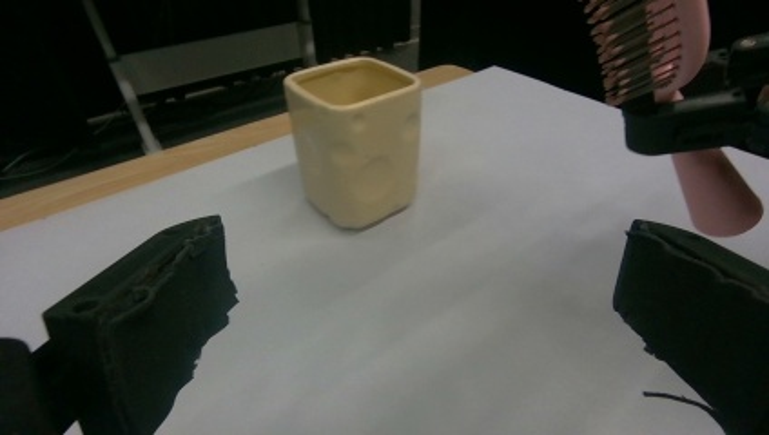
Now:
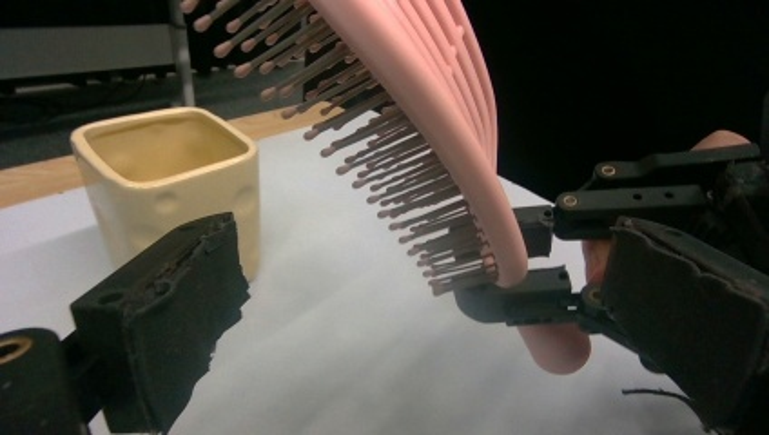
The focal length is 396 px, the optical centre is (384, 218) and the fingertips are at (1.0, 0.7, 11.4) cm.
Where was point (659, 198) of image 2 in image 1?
out of view
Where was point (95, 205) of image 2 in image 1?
[298, 138]
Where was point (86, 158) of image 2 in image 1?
[299, 94]
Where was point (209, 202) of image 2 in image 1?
[387, 124]
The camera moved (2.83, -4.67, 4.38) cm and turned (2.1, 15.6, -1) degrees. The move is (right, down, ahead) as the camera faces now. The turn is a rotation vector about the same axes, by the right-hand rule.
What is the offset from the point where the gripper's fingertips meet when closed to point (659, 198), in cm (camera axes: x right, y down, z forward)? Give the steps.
Same point in image 1: out of view, so can't triangulate
Estimated depth ~ 14.3 cm
Right of the camera = (x - centre x) * depth / focal length = (659 - 384) * 14.3 / 396 = 9.9 cm
Down from the camera = (y - centre y) * depth / focal length = (198 - 218) * 14.3 / 396 = -0.7 cm
Offset = (right, down, depth) - fingertips = (9.9, -0.7, 14.3) - (1.0, 0.7, 11.4) = (8.9, -1.4, 2.9) cm
If I closed now, would that point be between the fingertips? no
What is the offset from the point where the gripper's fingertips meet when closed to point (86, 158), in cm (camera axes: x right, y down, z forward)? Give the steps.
Same point in image 1: (299, 94)
Lens distortion: small
Without the rotation = (299, 94) rotated by (-2.1, -15.6, 1) degrees = (180, 95)
Parallax in x = 180 - 86 = 94 px
Pixels from centre = 180 - 384 = -204 px
Depth = (focal length * move right - pixels from centre * move ahead) / parallax = (396 * 2.83 - (-204) * 4.38) / 94 = (1120.68 - (-893.52)) / 94 = 2014.2 / 94 = 21.4 cm
Right of the camera ~ -16.3 cm
Down from the camera ~ -3.3 cm
Offset = (right, down, depth) - fingertips = (-16.3, -3.3, 21.4) - (1.0, 0.7, 11.4) = (-17.3, -4.0, 10.0) cm
If I closed now, would that point be between the fingertips? no
